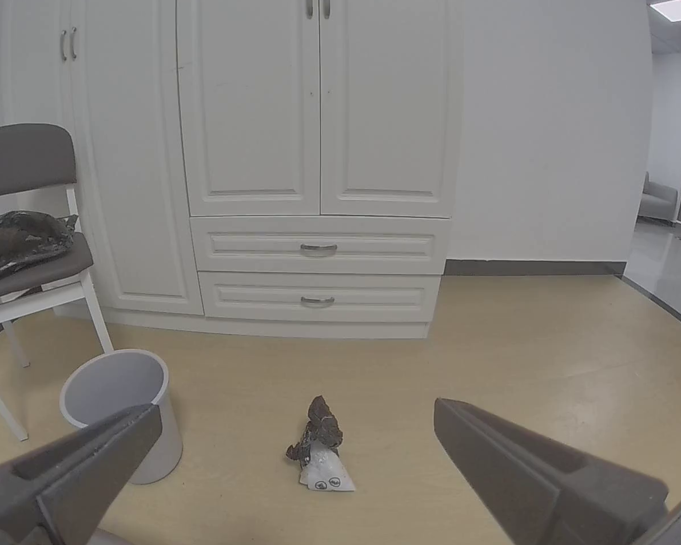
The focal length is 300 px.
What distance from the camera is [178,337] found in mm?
974

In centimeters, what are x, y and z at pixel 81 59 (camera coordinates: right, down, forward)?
(-77.5, -66.6, 56.2)

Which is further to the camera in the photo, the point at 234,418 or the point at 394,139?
the point at 394,139

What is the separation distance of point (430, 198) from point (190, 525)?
3.249ft

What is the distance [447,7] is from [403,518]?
1212 mm

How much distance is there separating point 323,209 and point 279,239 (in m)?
0.161

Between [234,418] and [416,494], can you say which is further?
[234,418]

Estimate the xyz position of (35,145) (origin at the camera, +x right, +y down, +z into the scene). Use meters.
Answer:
(-0.882, -0.373, 0.540)

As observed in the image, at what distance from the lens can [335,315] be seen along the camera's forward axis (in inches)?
39.14

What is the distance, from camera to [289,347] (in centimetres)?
99.2

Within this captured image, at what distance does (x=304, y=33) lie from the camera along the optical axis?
2.079 feet

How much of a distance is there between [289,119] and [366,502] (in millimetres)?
928

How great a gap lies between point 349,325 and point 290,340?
8.36 inches

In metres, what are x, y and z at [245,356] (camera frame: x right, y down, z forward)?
(-0.305, 0.279, 0.923)

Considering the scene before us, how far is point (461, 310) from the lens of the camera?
1.274 m

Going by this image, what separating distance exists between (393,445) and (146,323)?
95.6 centimetres

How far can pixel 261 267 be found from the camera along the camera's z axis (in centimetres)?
90.4

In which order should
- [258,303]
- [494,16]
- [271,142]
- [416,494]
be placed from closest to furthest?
[416,494]
[271,142]
[258,303]
[494,16]

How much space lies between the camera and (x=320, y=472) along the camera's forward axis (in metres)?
0.543

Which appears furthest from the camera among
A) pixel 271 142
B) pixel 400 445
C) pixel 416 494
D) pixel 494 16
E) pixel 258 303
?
pixel 494 16

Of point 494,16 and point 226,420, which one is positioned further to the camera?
point 494,16

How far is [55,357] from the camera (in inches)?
29.19

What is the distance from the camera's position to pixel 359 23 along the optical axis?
632 millimetres
